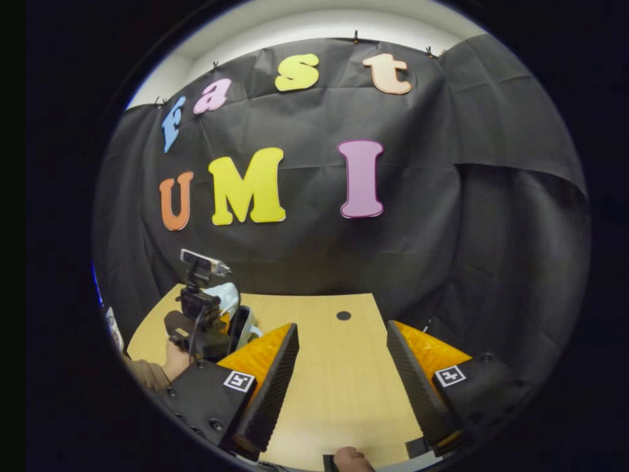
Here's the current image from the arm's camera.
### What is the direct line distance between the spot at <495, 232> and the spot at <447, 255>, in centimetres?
25.3 cm

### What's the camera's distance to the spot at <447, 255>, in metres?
0.734 m

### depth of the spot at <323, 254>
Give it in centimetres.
75.9 cm

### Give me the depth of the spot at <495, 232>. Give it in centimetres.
52.3 cm

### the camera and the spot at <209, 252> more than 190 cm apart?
no

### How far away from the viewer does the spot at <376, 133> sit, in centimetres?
64.3 cm

